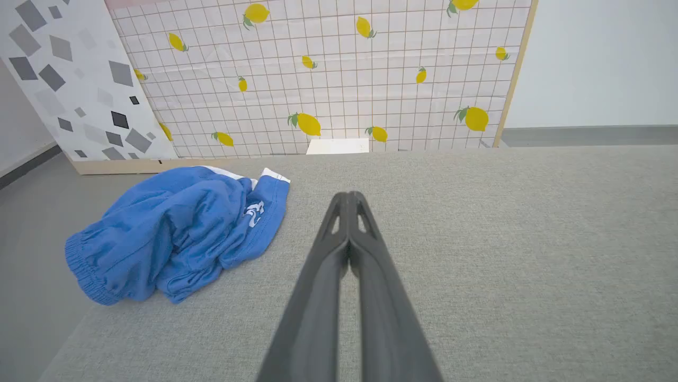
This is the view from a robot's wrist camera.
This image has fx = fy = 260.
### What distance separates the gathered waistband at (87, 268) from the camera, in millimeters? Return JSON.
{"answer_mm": 219}

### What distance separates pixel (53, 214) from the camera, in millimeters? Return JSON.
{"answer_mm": 984}

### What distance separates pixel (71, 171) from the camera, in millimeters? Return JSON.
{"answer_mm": 1244}

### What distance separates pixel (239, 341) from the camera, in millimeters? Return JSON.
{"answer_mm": 211}

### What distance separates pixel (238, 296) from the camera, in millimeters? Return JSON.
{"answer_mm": 245}

